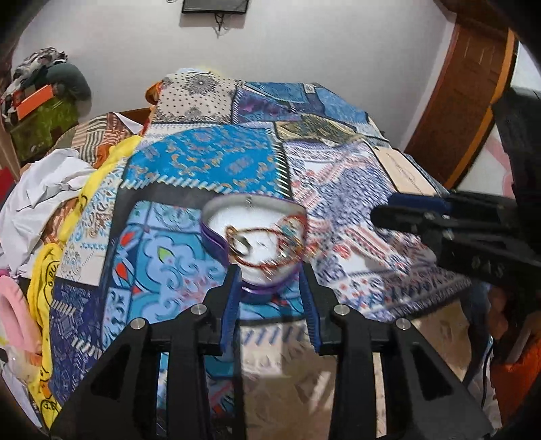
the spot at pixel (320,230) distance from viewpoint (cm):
21.7
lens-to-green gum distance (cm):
No green gum in this image.
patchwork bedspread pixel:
(209,162)
